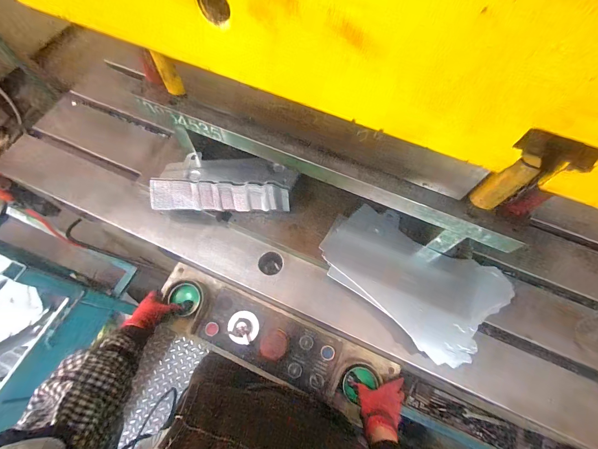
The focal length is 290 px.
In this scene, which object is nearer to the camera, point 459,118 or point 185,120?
point 459,118

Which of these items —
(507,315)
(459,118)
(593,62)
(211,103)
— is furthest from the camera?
(507,315)

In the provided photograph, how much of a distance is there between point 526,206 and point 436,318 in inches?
9.54

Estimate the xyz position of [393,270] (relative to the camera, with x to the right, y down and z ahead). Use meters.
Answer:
(0.184, 0.089, 0.567)

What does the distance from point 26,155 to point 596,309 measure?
1354 millimetres

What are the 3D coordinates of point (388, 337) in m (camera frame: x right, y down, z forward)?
(0.175, 0.223, 0.576)

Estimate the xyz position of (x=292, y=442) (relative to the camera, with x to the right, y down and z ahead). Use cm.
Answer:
(-1.1, 35.9, 48.3)

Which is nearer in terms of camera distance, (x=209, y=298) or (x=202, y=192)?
(x=202, y=192)

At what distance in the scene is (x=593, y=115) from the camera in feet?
0.446

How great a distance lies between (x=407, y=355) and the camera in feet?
1.910

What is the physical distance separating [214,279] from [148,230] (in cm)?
18.6

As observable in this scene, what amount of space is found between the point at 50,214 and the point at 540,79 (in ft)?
3.611

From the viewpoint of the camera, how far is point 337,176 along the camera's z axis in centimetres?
54.5

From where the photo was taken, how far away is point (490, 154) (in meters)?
0.178

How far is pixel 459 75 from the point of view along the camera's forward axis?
0.480ft

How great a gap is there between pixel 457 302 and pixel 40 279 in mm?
1228

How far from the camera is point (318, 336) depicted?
63.7 cm

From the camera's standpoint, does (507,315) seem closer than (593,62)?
No

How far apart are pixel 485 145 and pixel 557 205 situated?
73.9cm

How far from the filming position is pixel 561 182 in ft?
0.559

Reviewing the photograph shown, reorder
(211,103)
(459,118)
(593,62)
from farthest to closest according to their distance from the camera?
(211,103), (459,118), (593,62)

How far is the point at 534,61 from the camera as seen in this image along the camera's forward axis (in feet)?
0.418

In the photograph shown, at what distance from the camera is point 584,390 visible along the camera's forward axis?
1.865 feet
